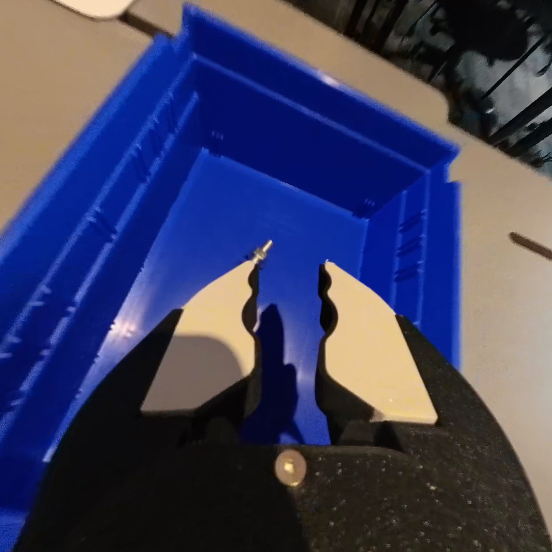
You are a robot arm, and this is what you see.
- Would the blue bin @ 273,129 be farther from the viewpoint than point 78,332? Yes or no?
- Yes.
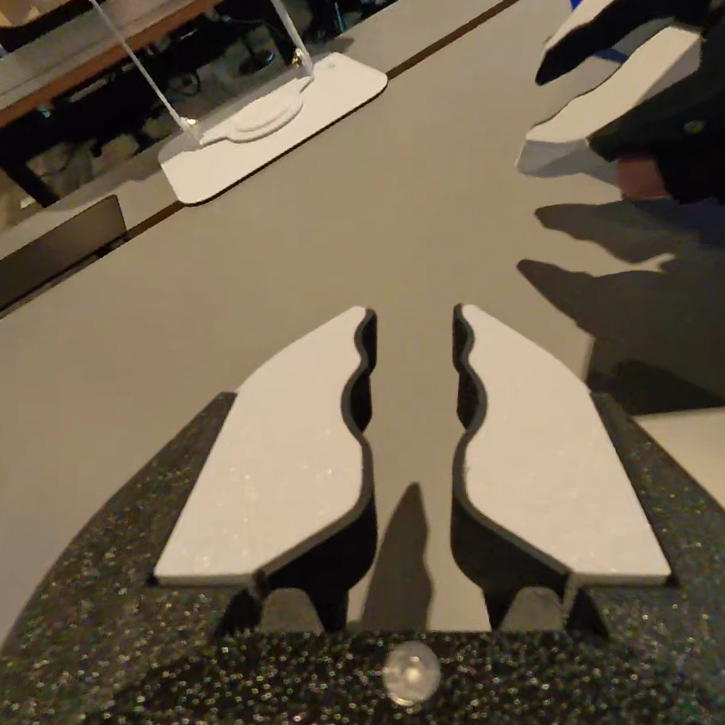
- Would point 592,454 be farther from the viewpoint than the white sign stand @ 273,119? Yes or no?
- No.
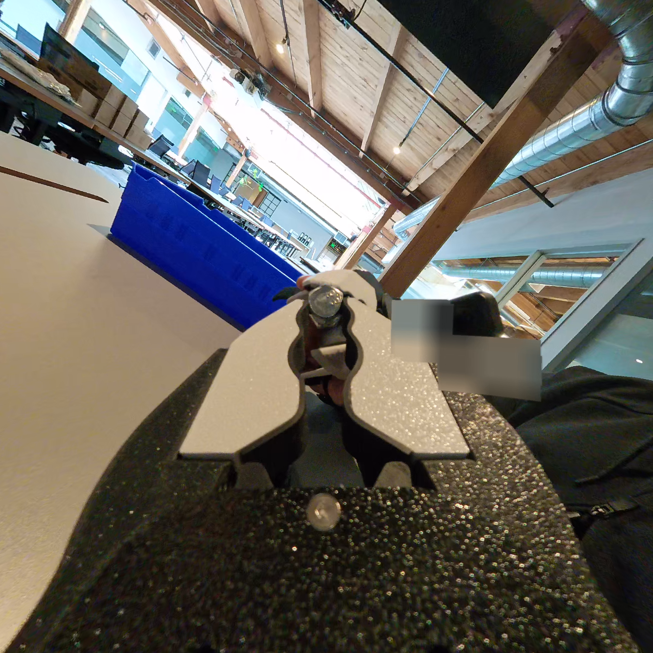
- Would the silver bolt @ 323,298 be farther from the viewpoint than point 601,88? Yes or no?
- No.
